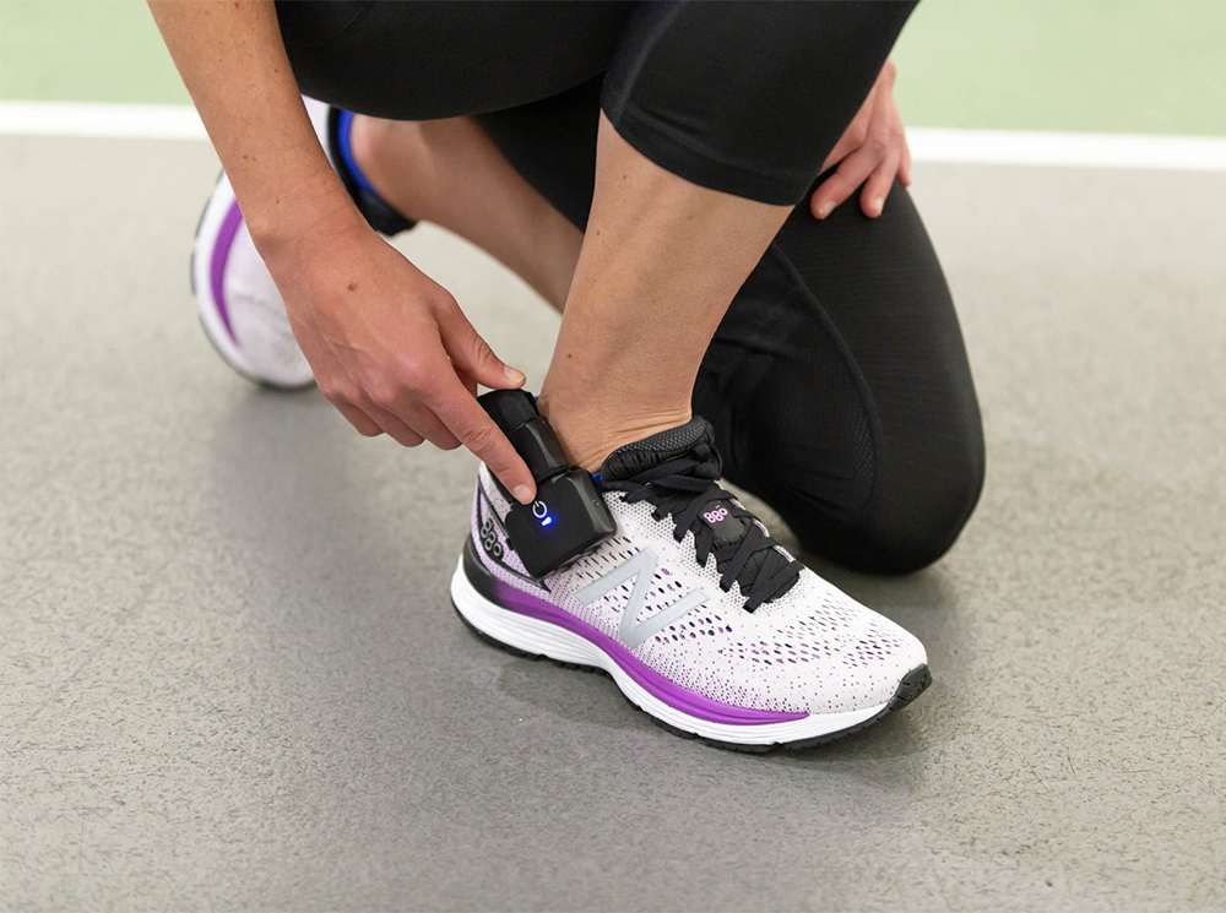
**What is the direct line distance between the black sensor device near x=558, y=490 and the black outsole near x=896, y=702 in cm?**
20.8 cm.

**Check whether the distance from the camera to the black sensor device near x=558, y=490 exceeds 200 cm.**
No.

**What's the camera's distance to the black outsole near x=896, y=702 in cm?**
89.3 cm.

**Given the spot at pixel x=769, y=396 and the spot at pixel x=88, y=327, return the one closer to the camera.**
The spot at pixel x=769, y=396.

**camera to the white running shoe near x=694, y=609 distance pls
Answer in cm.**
93.1 cm.

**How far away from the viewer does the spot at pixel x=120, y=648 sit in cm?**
98.6 cm.

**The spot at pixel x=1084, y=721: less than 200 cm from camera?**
Yes.

